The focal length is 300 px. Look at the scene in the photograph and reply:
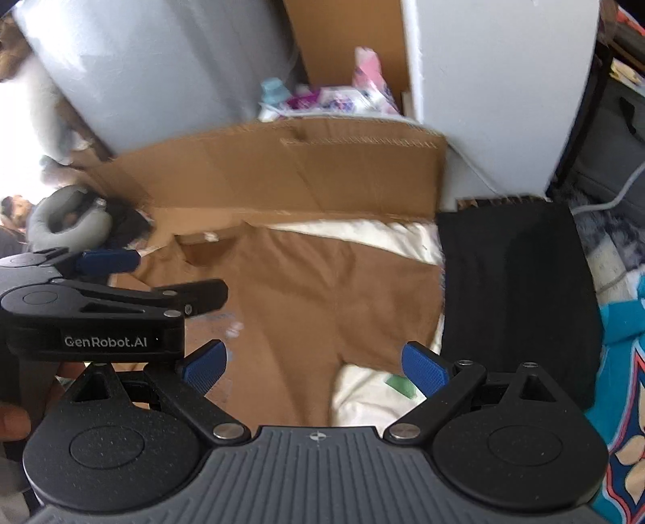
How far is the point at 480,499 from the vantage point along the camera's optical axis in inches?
1.41

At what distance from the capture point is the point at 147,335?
0.087 metres

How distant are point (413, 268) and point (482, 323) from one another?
174 millimetres

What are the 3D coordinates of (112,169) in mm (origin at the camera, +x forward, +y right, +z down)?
(649, -558, -281)

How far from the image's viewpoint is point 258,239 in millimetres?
615

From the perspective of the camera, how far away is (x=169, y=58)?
15.43 inches

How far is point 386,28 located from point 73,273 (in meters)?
0.709

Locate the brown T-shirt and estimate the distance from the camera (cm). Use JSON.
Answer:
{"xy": [306, 290], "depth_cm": 53.8}

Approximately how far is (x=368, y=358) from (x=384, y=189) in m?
0.278

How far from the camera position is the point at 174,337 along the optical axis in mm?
89

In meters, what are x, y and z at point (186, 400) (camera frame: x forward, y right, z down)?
(0.068, -0.034, 0.032)

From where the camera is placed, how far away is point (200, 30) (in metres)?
0.362

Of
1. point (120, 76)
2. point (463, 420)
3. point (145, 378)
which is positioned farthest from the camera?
point (120, 76)

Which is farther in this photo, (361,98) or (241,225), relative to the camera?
(241,225)

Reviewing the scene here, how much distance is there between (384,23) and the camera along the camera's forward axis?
48.5 centimetres

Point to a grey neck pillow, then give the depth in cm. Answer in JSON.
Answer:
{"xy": [68, 222], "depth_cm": 68.6}

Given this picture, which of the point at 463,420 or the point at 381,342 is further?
the point at 381,342

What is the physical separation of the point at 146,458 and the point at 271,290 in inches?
20.21

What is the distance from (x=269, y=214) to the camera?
0.664 m
